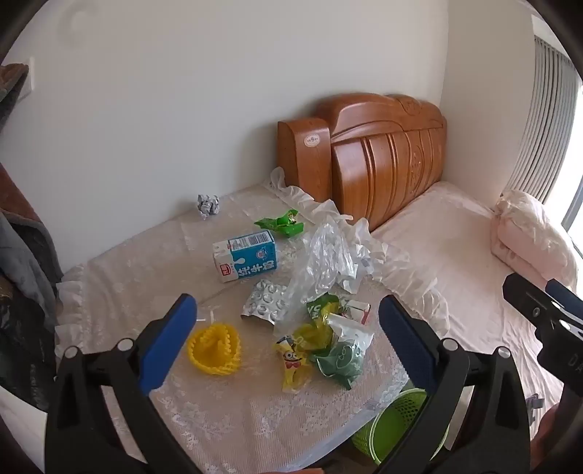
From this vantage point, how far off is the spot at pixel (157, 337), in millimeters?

71 mm or so.

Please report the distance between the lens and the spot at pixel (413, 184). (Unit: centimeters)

104.4 cm from the camera.

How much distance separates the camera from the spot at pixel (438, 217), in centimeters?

Maybe 107.9 cm.

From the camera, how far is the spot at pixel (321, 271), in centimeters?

Roughly 28.2 cm from the viewpoint.

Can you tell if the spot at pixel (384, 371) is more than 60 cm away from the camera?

No.

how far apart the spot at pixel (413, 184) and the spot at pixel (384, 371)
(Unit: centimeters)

Roughly 104.9 cm.

